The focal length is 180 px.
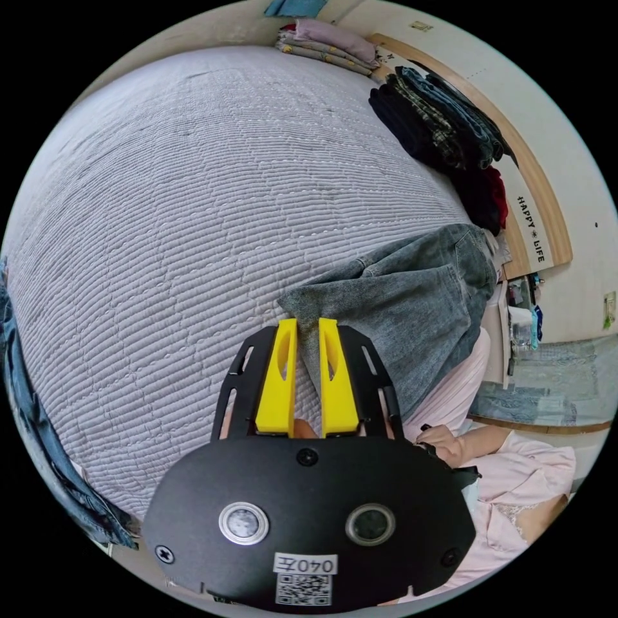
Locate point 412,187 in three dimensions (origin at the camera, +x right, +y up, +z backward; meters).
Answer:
(0.272, 0.345, -0.375)

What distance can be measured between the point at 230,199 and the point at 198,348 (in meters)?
0.19

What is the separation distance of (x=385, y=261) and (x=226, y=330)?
226mm

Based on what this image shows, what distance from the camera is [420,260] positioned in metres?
0.29

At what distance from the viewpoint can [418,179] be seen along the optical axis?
15.81 inches

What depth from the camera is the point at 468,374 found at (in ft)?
1.39

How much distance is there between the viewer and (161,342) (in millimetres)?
148

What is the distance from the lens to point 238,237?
19.5cm

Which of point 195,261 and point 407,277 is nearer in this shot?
point 195,261

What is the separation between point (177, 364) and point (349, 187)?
37.0 cm

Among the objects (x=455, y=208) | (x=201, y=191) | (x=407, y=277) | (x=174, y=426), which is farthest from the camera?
(x=455, y=208)

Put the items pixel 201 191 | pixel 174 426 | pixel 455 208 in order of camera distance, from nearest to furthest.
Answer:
pixel 174 426, pixel 201 191, pixel 455 208

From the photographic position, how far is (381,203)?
305 millimetres

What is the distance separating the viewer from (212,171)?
7.37 inches

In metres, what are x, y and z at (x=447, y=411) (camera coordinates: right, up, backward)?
(0.417, -0.300, -0.414)

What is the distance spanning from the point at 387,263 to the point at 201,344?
0.26m

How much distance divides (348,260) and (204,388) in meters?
0.24

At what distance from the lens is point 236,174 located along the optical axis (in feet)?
0.66

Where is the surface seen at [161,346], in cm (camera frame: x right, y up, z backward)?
(-15.7, -3.3, -14.8)

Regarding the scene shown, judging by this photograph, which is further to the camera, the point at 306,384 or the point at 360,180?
the point at 360,180

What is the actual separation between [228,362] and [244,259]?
11.5 cm

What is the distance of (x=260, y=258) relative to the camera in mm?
201

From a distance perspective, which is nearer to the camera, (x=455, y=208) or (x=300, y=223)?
(x=300, y=223)
